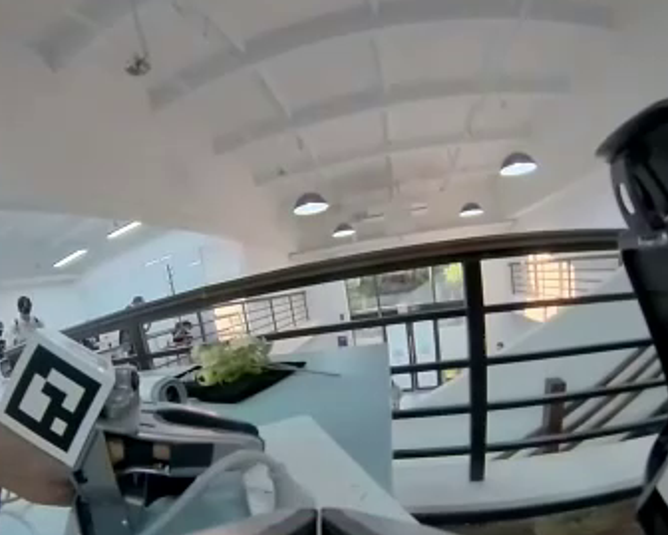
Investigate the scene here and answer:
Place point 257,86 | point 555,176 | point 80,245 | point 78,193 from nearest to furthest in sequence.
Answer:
1. point 78,193
2. point 257,86
3. point 555,176
4. point 80,245

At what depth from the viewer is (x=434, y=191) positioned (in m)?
6.948

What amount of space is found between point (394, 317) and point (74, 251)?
740.4cm

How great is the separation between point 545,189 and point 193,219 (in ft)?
20.185

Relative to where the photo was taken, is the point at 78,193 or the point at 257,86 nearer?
the point at 78,193

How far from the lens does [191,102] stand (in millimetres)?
3805

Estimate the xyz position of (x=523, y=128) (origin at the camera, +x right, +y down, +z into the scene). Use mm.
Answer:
(3494, -2793, 5234)

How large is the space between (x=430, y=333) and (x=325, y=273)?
7946 millimetres

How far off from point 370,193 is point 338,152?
1.519m

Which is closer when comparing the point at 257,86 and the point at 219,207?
the point at 257,86

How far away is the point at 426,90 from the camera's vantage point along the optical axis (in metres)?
4.343

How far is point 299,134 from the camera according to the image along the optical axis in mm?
5133

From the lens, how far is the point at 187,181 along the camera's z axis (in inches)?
168.28

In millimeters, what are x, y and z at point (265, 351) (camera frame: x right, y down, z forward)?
(-156, 184, 647)

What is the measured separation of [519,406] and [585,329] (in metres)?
1.689

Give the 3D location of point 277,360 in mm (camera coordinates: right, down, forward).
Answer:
(-138, 222, 690)

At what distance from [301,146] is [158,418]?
564.9 centimetres

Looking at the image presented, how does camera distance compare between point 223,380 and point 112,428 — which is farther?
point 223,380

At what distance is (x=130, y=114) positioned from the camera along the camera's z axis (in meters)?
3.179

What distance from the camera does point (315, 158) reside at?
5.895m

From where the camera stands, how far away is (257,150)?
17.535ft

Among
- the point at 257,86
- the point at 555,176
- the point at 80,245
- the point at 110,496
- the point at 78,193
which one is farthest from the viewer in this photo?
the point at 80,245

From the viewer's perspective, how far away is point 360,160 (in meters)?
5.838
